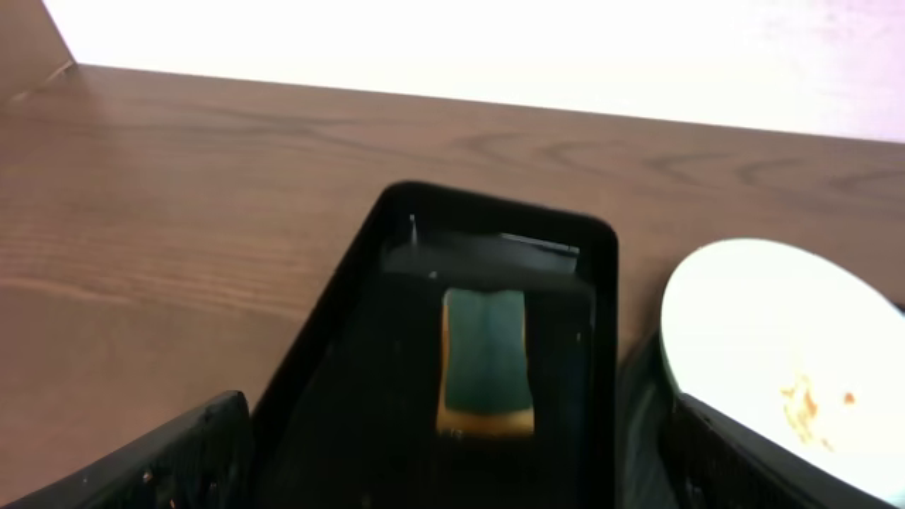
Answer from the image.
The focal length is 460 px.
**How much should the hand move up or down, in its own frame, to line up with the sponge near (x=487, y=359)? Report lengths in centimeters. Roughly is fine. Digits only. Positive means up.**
-11

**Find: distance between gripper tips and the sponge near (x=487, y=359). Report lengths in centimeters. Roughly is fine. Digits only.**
18

